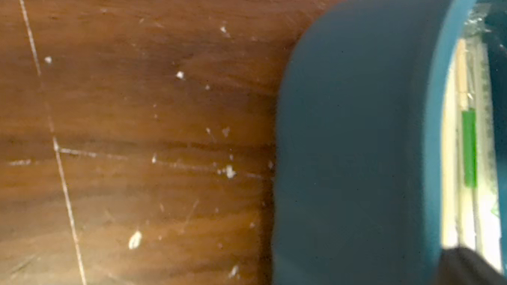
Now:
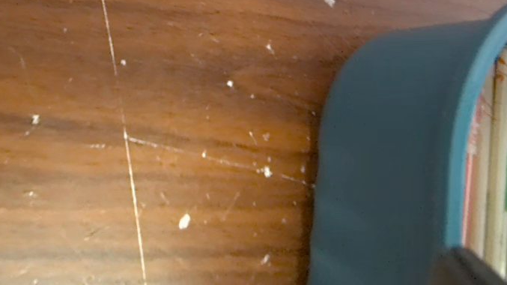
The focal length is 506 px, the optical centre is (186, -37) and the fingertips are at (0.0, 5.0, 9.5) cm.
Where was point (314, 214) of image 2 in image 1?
[275, 215]
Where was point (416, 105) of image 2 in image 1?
[382, 77]
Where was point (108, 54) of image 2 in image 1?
[28, 51]
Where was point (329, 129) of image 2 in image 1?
[285, 115]
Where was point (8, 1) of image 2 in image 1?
out of view
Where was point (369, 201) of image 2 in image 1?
[335, 193]
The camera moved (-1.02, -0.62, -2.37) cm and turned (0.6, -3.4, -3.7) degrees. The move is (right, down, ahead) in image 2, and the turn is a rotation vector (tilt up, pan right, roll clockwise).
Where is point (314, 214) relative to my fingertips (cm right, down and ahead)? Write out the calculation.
Match in image 1: (275, 215)
Lens distortion: small, but non-square pixels can throw off triangulation
Depth ≈ 17.7 cm
Right of the camera ≈ 4.5 cm
Down from the camera ≈ 8.2 cm
Offset = (right, down, depth) − fingertips = (4.5, 8.2, 17.7) − (0.0, 5.0, 9.5) = (4.5, 3.2, 8.2) cm
Would the fingertips close on that exact spot? no
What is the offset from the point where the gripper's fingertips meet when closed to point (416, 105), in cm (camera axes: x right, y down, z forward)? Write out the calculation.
Match in image 1: (382, 77)
Lens distortion: small
With the camera's turn undone = (382, 77) rotated by (-0.6, 3.4, 3.7) degrees = (410, 99)
Disparity in x = 410 − 416 = -6 px, too small to triangulate
Depth ≈ 14.6 cm
Right of the camera ≈ 6.6 cm
Down from the camera ≈ 3.8 cm
Offset = (right, down, depth) − fingertips = (6.6, 3.8, 14.6) − (0.0, 5.0, 9.5) = (6.6, -1.2, 5.1) cm
Would the fingertips close on that exact spot? no
